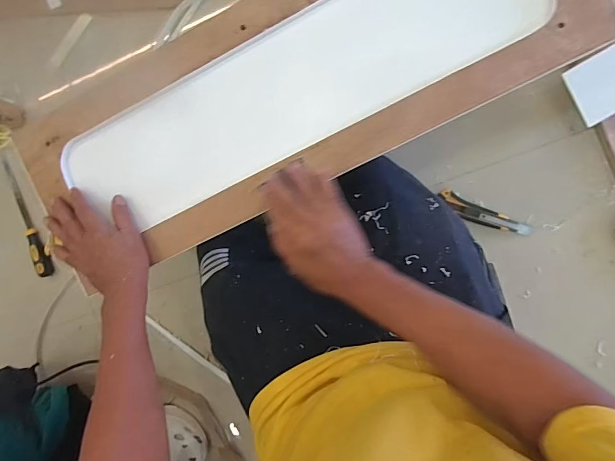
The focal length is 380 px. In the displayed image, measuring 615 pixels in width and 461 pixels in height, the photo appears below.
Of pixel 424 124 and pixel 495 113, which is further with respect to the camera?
pixel 495 113

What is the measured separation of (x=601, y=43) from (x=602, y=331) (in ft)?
1.758

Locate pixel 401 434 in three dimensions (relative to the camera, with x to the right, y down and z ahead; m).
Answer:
(0.077, 0.169, 0.327)

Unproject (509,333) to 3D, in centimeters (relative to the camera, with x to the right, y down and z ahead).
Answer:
(18.2, 9.4, 37.1)

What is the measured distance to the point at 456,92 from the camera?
47.0cm

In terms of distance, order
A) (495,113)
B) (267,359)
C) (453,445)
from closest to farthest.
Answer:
(453,445)
(267,359)
(495,113)

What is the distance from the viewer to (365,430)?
33.8cm

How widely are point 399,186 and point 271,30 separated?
283mm

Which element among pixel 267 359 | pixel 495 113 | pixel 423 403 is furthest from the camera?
pixel 495 113

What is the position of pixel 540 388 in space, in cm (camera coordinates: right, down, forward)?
(19.3, 13.2, 34.3)

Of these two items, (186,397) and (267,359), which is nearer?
(267,359)

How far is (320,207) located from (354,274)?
0.086 m

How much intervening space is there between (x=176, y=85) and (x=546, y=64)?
1.399 ft

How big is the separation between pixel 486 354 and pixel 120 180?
46.4cm

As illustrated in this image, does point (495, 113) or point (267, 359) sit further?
point (495, 113)

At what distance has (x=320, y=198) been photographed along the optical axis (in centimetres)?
45.5

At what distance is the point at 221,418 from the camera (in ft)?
2.512

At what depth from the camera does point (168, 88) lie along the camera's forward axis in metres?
0.464

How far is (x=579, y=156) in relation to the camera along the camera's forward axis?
712 millimetres

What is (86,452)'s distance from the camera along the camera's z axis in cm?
32.8

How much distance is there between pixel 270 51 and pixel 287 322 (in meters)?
0.355

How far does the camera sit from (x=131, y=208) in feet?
1.614

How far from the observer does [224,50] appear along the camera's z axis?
468 millimetres
